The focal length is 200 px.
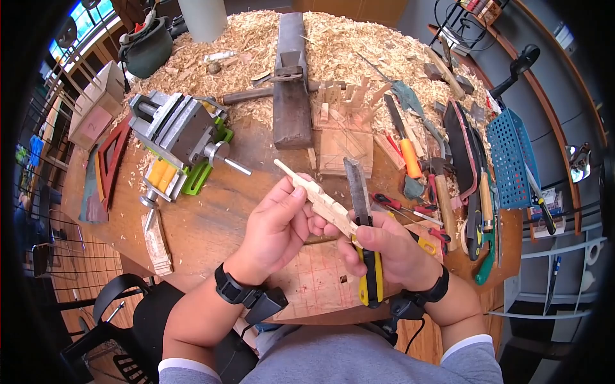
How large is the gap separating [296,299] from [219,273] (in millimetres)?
122

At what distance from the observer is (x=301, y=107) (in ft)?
0.97

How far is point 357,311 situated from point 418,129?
37.0 centimetres

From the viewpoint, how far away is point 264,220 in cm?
20.0

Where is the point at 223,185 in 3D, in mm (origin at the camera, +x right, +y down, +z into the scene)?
(-154, -12, 307)

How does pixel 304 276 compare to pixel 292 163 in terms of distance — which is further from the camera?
pixel 292 163

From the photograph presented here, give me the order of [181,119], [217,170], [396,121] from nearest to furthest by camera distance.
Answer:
[181,119] → [217,170] → [396,121]

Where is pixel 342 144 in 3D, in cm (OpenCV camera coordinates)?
(4.6, -7.9, 31.6)

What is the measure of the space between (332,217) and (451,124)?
339mm

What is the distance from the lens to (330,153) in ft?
1.06

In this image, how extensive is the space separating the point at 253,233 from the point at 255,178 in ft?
0.44

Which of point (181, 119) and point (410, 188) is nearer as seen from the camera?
point (181, 119)

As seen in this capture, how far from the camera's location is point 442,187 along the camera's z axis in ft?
1.07

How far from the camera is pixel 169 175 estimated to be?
252mm

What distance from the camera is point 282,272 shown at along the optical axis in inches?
10.82

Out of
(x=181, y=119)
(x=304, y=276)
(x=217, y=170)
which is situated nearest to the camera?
(x=181, y=119)

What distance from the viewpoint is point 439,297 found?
0.21 metres

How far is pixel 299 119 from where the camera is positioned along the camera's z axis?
0.971 ft

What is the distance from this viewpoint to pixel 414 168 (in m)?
0.32

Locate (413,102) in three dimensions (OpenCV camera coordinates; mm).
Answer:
(225, -203, 373)

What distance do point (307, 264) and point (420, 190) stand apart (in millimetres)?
233

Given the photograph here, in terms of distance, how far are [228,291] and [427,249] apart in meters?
0.33

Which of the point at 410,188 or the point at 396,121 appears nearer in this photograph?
the point at 410,188
